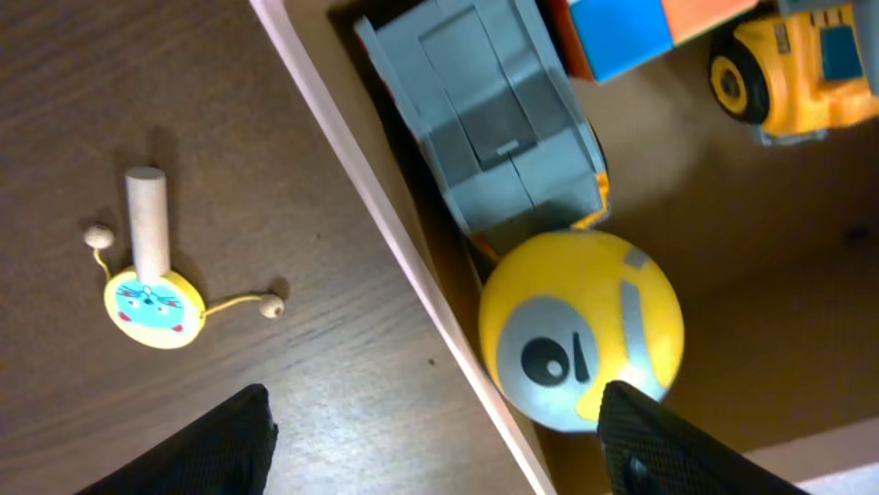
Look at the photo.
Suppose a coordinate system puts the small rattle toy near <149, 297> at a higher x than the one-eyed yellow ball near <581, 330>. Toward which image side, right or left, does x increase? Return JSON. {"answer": "left"}
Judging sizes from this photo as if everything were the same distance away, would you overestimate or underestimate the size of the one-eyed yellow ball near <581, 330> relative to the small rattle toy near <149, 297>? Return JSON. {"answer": "overestimate"}
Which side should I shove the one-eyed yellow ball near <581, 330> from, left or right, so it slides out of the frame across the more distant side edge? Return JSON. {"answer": "right"}
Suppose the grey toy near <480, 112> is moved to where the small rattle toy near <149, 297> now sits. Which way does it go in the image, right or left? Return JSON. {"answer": "left"}
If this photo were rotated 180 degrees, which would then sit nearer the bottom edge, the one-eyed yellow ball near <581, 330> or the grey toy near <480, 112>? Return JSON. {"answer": "the grey toy"}
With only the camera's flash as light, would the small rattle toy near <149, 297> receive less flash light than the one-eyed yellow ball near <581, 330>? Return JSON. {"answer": "yes"}
